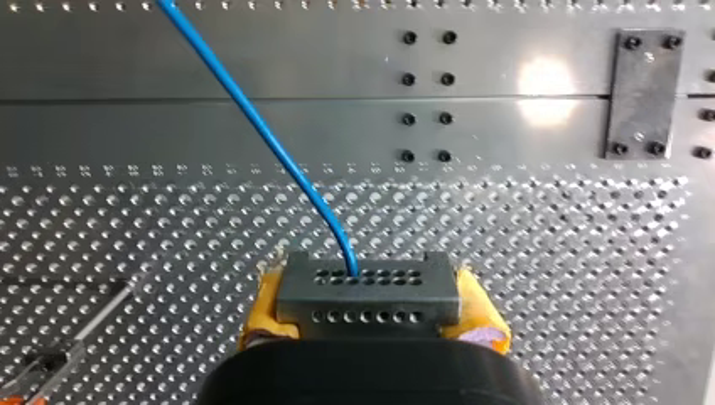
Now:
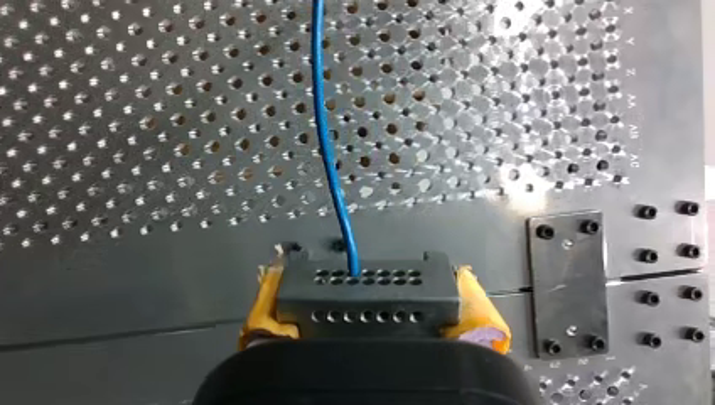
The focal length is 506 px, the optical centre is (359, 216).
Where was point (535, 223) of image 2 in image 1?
[625, 34]
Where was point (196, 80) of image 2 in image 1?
out of view
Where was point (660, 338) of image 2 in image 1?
[710, 151]
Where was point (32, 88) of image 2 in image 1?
out of view
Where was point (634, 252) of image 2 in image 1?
[704, 72]
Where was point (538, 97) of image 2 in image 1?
out of view
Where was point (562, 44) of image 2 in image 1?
out of view
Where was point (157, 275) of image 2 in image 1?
[284, 54]
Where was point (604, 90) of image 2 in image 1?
out of view
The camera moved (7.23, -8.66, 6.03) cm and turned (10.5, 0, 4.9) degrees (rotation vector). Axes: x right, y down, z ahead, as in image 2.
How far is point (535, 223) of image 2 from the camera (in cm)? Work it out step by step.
Same point in image 1: (625, 34)
Lens distortion: small
With the camera's turn undone = (625, 34) rotated by (-10.5, 0, -4.9) degrees = (600, 113)
Shift in y = 113 − 223 = -110 px
Pixels from centre = 113 − 216 = -103 px
Depth = (focal length × move down − pixels from centre × move ahead) ÷ shift = (506 × (-8.66) − (-103) × 6.03) ÷ (-110) = (-4381.96 − (-621.09)) ÷ (-110) = -3760.87 ÷ (-110) = 34.2 cm
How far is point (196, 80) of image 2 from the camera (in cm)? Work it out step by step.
Same point in image 1: out of view, so can't triangulate
Depth ≈ 33.5 cm
